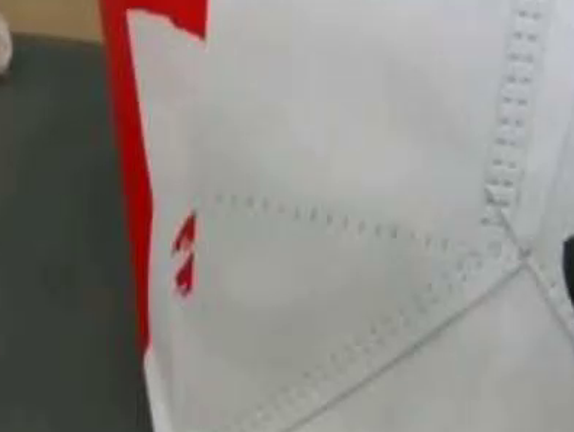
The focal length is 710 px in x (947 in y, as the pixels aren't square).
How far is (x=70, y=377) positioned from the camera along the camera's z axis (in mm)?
314

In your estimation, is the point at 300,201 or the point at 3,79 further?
the point at 3,79

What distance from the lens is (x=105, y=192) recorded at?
0.427 metres

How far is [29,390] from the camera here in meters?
0.306

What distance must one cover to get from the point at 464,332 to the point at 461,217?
2.9 centimetres

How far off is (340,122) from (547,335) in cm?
8.0

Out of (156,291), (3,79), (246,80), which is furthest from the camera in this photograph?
(3,79)

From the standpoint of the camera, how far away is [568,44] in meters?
0.200

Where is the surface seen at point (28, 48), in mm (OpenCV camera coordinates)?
(-209, -101, 560)

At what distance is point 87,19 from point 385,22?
48.1 cm

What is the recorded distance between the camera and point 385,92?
20.7 cm

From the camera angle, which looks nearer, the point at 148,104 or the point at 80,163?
the point at 148,104

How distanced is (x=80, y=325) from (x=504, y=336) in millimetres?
204

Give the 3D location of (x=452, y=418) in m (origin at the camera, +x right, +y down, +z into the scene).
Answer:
(0.053, 0.049, 0.233)

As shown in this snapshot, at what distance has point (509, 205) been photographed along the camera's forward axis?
21.2cm

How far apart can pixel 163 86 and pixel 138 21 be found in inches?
0.78

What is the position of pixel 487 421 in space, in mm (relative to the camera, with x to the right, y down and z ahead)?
(64, 50, 233)

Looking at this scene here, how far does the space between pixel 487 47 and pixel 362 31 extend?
0.112 feet

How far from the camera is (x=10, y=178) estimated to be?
42.6 centimetres

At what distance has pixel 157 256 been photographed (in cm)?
24.1

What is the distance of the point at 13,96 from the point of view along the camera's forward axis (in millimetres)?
501

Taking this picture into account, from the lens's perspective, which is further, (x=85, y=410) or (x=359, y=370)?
(x=85, y=410)

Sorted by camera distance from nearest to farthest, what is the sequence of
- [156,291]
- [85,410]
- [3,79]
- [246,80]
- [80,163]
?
1. [246,80]
2. [156,291]
3. [85,410]
4. [80,163]
5. [3,79]
